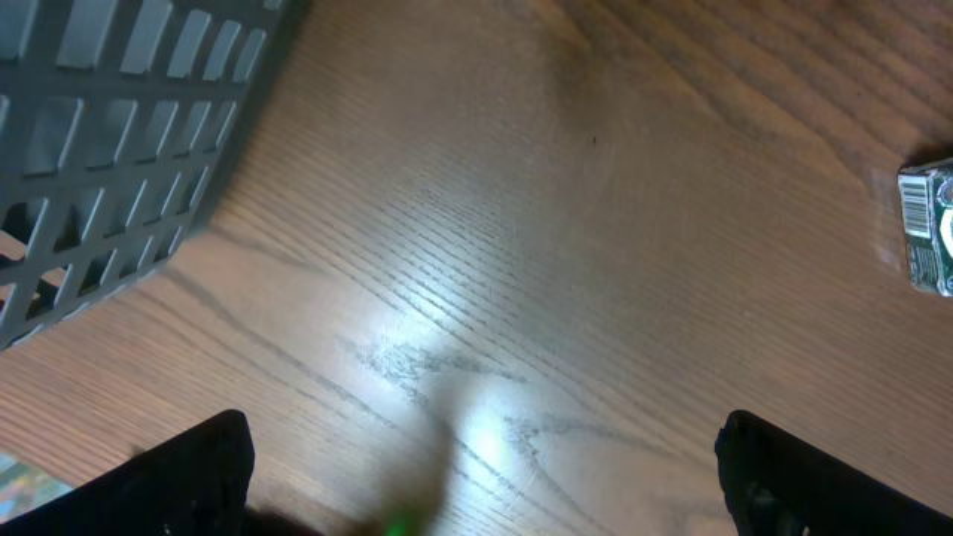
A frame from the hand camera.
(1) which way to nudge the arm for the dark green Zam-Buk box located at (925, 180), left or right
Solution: Right
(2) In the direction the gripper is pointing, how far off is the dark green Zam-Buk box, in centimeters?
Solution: About 15.6 cm
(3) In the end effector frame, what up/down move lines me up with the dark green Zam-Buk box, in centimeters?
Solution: Up 0.9 cm
